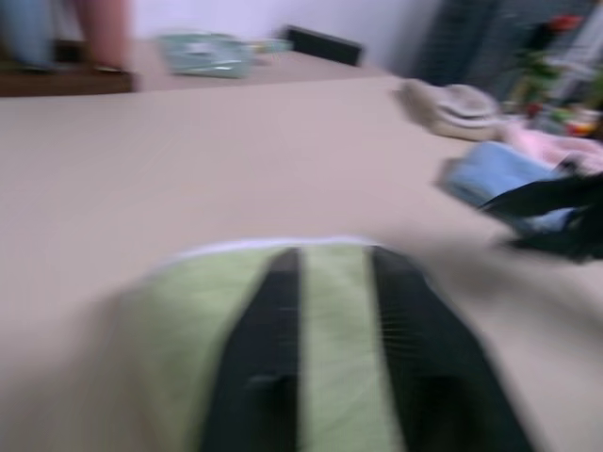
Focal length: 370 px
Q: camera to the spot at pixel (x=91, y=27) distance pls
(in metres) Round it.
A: approx. 0.38 m
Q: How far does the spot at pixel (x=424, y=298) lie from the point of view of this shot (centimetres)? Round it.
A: approx. 7 cm
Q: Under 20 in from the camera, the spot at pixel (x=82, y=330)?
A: yes
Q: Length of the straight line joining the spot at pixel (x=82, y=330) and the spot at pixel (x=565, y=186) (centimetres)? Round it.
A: approx. 29 cm
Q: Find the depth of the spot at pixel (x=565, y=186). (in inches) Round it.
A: approx. 9 in
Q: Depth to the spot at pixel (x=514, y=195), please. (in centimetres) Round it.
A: approx. 23 cm
